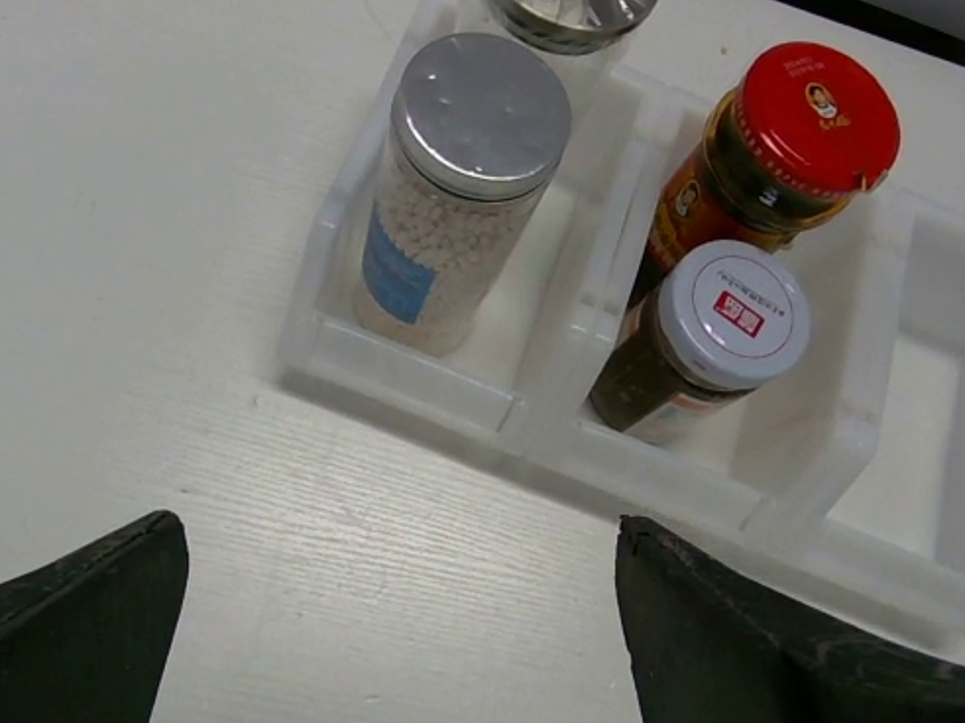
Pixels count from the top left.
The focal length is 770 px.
Q: How wide is the silver lid at pixel column 482, row 111, so I know how far to open the claw? Reply in plain English.
A: Looks like 2.2in.
Q: Length of the straight line joining the red-lidded jar at pixel column 800, row 140 and the silver lid at pixel column 482, row 111? Reply in plain English.
A: The distance is about 5.0in.
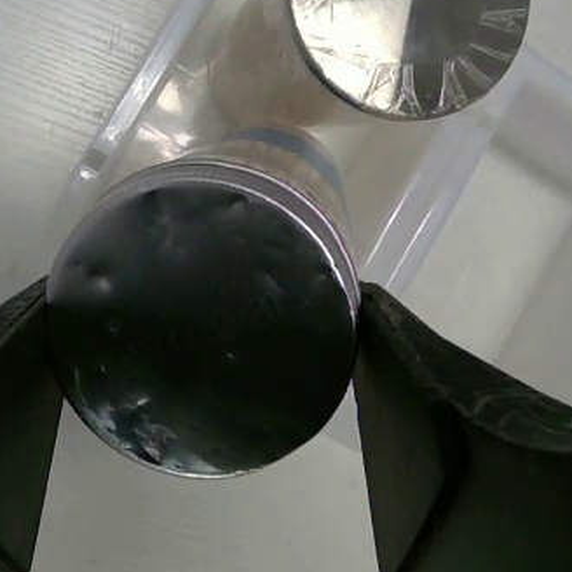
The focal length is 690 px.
Q: How wide is the silver-lidded jar at pixel column 204, row 285, so I know how far to open the claw? Reply in plain English.
A: Looks like 2.2in.
